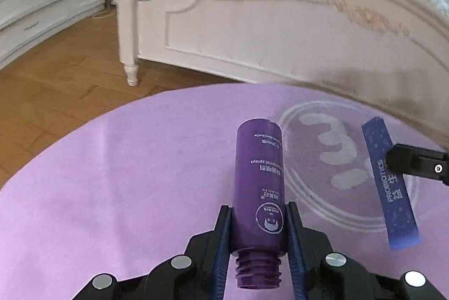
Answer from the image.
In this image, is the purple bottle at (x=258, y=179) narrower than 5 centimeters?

yep

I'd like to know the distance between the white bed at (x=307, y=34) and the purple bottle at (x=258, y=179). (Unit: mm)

Around 920 millimeters, point to point.

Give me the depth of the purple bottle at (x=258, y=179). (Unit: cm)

Looks like 11.8 centimeters.

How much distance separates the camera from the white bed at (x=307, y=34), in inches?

Estimated at 35.7 inches.

